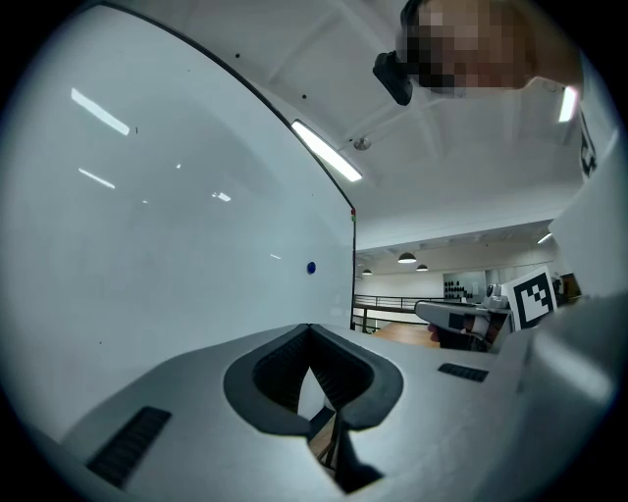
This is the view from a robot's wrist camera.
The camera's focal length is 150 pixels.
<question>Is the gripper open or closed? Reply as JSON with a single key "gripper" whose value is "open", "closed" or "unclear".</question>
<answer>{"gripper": "unclear"}</answer>
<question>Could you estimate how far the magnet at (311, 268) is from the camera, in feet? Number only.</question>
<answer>1.2</answer>
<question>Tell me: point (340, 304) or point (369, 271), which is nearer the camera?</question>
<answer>point (340, 304)</answer>
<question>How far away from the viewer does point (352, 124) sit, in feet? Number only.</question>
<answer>6.2</answer>
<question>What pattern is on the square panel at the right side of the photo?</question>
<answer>It has a black and white blocky pattern, like a printed fiducial marker.</answer>
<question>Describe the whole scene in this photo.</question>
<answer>A fisheye view looks past a grey gripper with black fingers, with a large white glossy board filling the left side. Above is a white ceiling with bright strip lights, and a person with a blurred face is partly visible at the top right. In the background there are dark railings, hanging lamps and some equipment.</answer>
